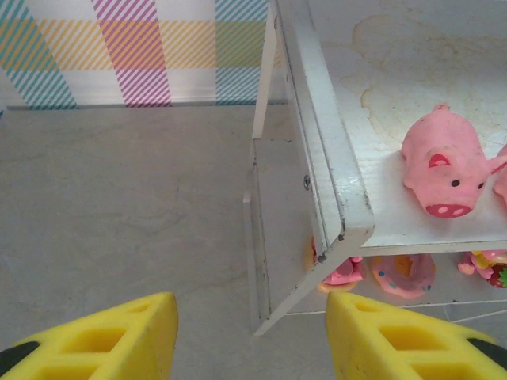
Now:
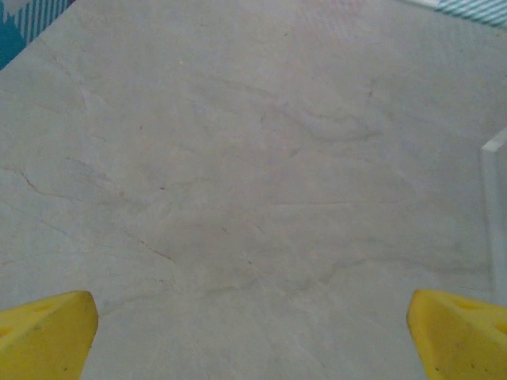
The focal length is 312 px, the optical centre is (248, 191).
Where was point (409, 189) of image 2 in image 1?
[204, 244]
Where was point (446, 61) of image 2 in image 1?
[223, 145]
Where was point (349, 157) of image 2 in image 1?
[169, 238]
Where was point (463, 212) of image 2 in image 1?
[234, 246]
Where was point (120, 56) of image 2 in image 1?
[19, 223]
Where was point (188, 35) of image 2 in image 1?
[58, 190]
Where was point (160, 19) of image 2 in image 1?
[36, 184]
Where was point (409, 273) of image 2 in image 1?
[206, 292]
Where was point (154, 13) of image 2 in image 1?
[30, 181]
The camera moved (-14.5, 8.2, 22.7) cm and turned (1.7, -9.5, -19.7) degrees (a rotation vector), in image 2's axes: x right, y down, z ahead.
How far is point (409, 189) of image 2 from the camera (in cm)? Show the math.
Same point in image 1: (204, 244)
Lens distortion: small
Corrected for the turn = (204, 244) rotated by (-1.7, 9.5, 19.7) degrees = (238, 244)
Parallax in x = 238 - 409 = -171 px
Pixels from centre = 238 - 248 = -10 px
Depth = (focal length · move right - pixels from centre · move ahead) / parallax = (312 · (-14.5) - (-10) · 22.7) / (-171) = (-4524 - (-227)) / (-171) = -4297 / (-171) = 25.1 cm
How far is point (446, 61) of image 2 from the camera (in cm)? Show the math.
Same point in image 1: (223, 145)
Lens distortion: small
Corrected for the turn = (223, 145) rotated by (-1.7, 9.5, 19.7) degrees = (289, 157)
Parallax in x = 289 - 446 = -157 px
Pixels from centre = 289 - 248 = 41 px
Depth = (focal length · move right - pixels from centre · move ahead) / parallax = (312 · (-14.5) - 41 · 22.7) / (-157) = (-4524 - 930.7) / (-157) = -5454.7 / (-157) = 34.7 cm
